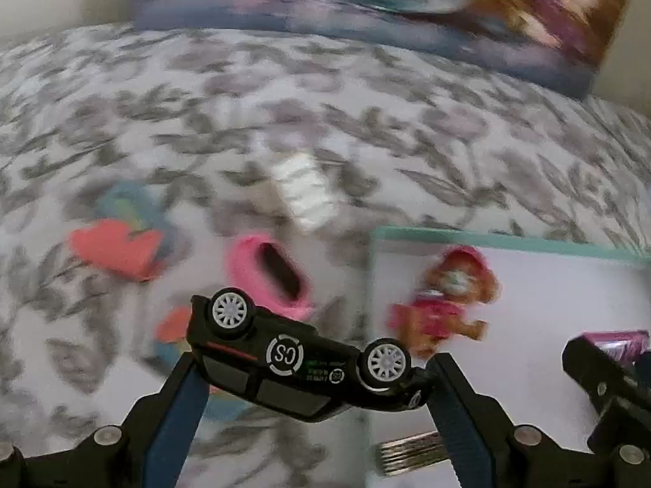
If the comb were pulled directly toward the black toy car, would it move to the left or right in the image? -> left
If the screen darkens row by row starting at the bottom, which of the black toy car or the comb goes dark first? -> the comb
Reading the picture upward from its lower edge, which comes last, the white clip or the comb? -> the white clip
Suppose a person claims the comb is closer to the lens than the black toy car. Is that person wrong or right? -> wrong
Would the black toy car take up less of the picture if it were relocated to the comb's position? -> yes
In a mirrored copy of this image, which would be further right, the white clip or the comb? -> the white clip
